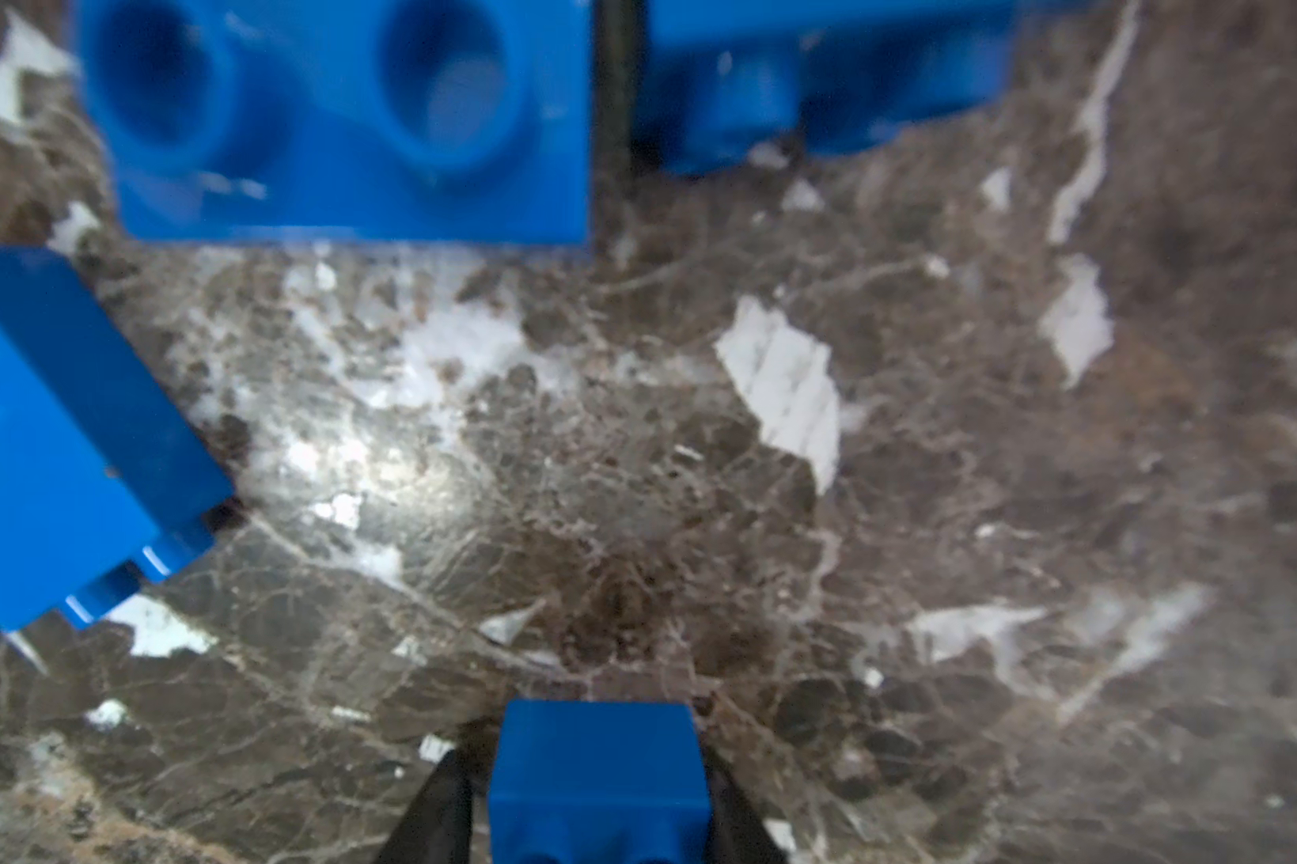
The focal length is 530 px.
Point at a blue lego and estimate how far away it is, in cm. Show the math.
Location: (599, 782)
Endpoints: (491, 825), (707, 825)
Span in the image = 707 - 491 = 216 px
True span ≈ 3.1 cm
Distance = focal length · true span / span in the image = 530 · 3.1 / 216 = 7.6 cm
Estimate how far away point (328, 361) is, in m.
0.077
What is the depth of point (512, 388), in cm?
7.7
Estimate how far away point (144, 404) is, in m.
0.075
